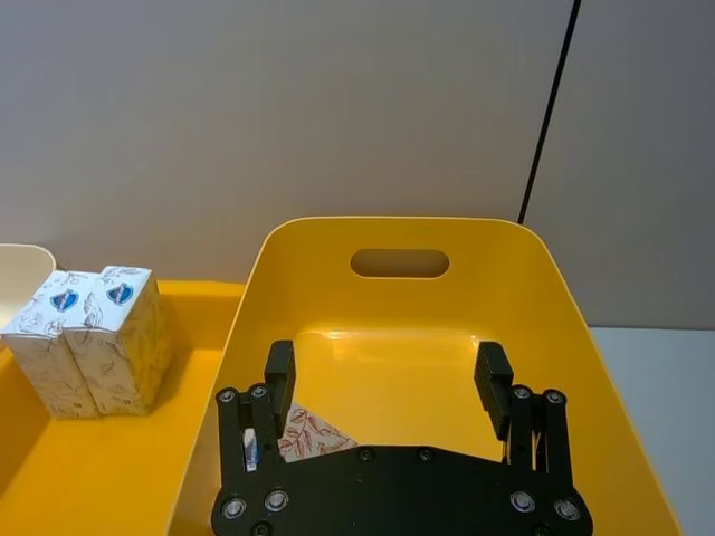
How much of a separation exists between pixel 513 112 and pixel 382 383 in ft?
0.75

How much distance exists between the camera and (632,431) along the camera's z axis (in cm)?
20.4

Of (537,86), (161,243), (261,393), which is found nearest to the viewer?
(261,393)

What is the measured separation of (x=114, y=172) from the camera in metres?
0.33

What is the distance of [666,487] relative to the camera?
0.30 metres

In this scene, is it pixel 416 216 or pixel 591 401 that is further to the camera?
pixel 416 216

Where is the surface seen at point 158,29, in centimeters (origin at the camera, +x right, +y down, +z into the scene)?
(-12.1, -14.4, 26.3)

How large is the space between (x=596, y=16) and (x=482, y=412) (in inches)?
10.92

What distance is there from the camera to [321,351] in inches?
15.18

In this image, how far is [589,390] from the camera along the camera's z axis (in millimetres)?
243

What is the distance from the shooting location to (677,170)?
0.985 feet

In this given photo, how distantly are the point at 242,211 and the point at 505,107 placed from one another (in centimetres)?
20.6

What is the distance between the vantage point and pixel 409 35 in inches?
10.13

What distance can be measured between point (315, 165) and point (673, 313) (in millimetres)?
339

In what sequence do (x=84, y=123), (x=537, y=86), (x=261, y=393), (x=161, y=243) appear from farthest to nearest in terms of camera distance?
(x=161, y=243), (x=84, y=123), (x=537, y=86), (x=261, y=393)

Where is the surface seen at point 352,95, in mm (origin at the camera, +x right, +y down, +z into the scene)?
(-4, -112, 283)

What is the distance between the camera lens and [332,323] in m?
0.40

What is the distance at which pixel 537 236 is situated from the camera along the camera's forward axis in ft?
1.14

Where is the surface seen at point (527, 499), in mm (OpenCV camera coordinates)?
(43, 58, 110)

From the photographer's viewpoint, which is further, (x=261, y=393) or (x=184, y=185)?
(x=184, y=185)

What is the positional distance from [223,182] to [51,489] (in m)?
0.24

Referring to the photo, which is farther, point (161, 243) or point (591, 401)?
point (161, 243)

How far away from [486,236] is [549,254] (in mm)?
52
